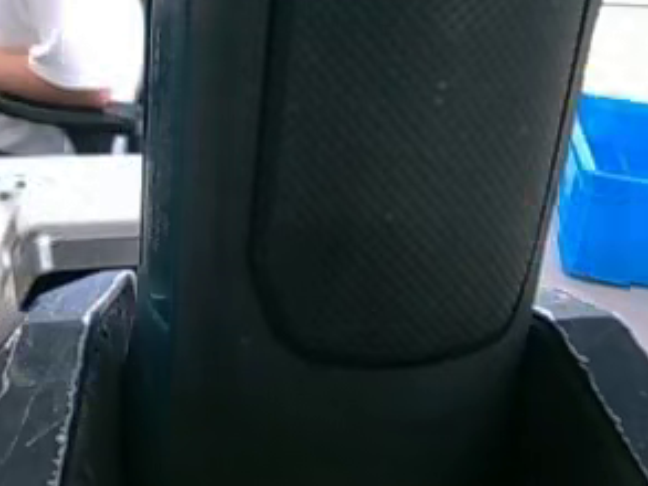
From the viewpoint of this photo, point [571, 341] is 0.077 m away.
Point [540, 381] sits 0.079 m from the camera.
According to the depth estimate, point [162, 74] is 0.065 m from the camera.
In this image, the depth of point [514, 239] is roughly 0.069 m.
